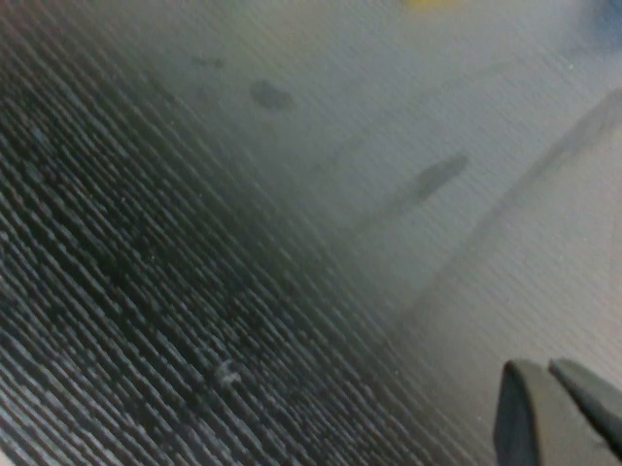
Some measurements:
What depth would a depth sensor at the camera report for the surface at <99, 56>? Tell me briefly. The scene depth at the surface at <99, 56> is 21.0 cm.
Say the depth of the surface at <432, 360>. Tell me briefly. The surface at <432, 360> sits 20.5 cm from the camera.
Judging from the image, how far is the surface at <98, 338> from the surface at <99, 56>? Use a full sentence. Measured in 3D, the distance from the surface at <98, 338> to the surface at <99, 56> is 10.0 cm.
